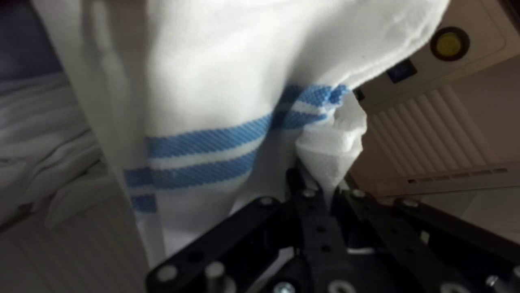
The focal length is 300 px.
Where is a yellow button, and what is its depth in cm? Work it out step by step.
Pixel: (448, 46)
Edge pixels: (442, 34), (454, 55)
Size in the image = √((454 − 442)² + (55 − 34)²) = 24 px
True size ≈ 1.6 cm
Distance = focal length × true size ÷ size in the image = 300 × 1.6 ÷ 24 = 20.0 cm
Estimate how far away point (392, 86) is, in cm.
24.1
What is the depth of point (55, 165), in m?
0.191
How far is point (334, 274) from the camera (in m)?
0.076
